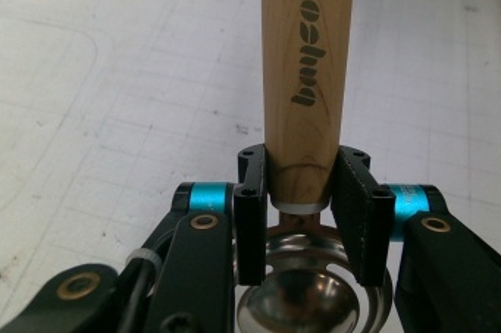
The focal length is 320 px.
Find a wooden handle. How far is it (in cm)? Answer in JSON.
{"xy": [306, 6], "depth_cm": 7.6}
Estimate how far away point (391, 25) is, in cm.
23.4
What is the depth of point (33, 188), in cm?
18.0
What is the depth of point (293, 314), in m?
0.10
